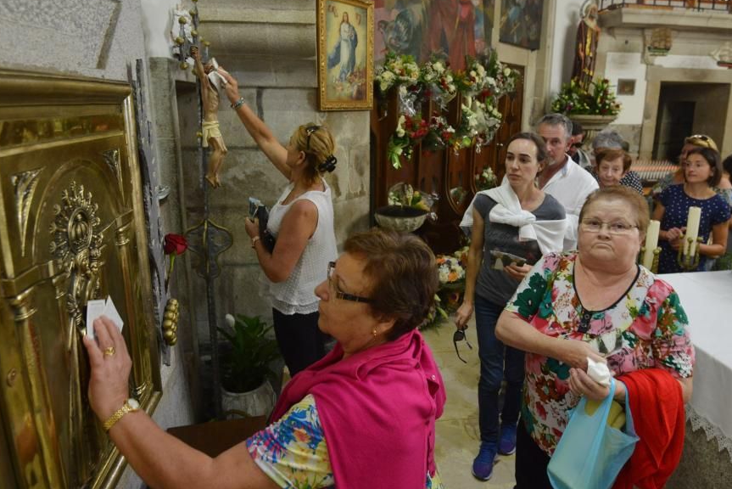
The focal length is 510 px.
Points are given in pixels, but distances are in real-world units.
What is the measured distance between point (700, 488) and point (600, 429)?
754 millimetres

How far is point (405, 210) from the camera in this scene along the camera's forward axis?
4426 mm

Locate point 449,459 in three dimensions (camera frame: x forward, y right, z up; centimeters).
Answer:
(283, 45, -117)

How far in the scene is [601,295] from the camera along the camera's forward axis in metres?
1.67

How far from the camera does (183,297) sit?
2.41 meters

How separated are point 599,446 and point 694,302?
1083 millimetres

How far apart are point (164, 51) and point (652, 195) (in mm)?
3199

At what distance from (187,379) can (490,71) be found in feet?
15.5

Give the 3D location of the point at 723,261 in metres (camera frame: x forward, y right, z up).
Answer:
(2.80, 1.93, -0.09)

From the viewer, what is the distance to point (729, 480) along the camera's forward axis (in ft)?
5.98

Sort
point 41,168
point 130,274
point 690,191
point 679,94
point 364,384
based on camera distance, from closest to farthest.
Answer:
1. point 41,168
2. point 364,384
3. point 130,274
4. point 690,191
5. point 679,94

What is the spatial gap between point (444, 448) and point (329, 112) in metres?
2.20

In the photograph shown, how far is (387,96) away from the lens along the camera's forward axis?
444cm

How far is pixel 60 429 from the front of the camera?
932mm

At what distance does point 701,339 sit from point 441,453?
1.48 meters

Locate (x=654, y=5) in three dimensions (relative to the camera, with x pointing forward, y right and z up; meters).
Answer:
(8.89, 5.02, 4.17)

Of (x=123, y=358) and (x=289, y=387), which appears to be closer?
(x=123, y=358)

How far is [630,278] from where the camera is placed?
1656 millimetres

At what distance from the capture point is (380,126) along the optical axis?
453 cm

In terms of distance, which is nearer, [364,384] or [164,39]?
[364,384]

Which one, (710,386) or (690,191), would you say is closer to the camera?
(710,386)

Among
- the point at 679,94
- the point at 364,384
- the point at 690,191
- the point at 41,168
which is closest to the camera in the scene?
the point at 41,168

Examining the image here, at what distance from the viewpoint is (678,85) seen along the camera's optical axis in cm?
1075
